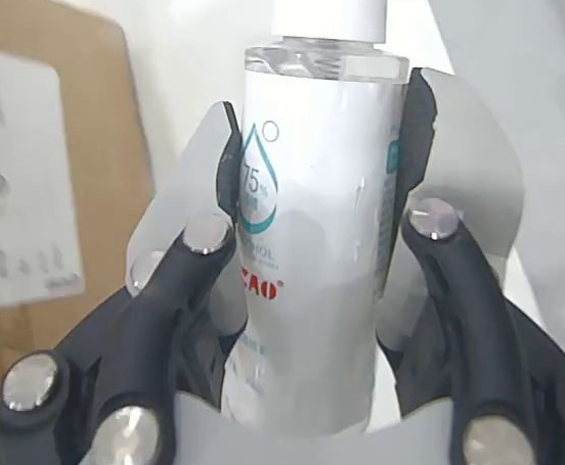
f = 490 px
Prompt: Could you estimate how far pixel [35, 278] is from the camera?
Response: The depth is 9.9 in.

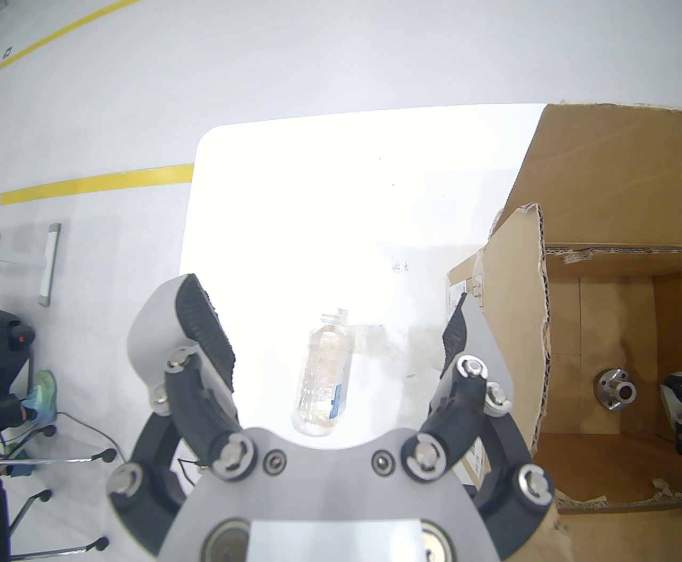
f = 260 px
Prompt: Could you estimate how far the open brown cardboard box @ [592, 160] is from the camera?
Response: The depth is 6.2 in.

